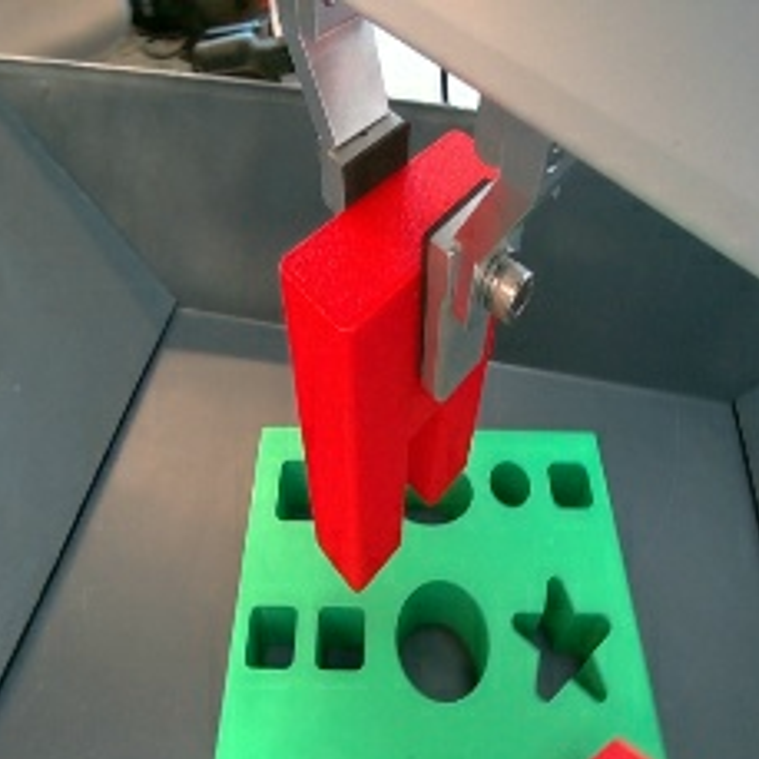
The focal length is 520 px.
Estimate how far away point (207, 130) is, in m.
0.397
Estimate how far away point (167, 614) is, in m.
0.345
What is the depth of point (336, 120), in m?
0.121
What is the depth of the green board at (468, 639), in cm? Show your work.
Real span ≈ 22.7 cm
Edges: (233, 639), (638, 639)
Span in pixels = 638 - 233 = 405 px
Depth = focal length · real span / span in pixels = 520 · 22.7 / 405 = 29.1 cm
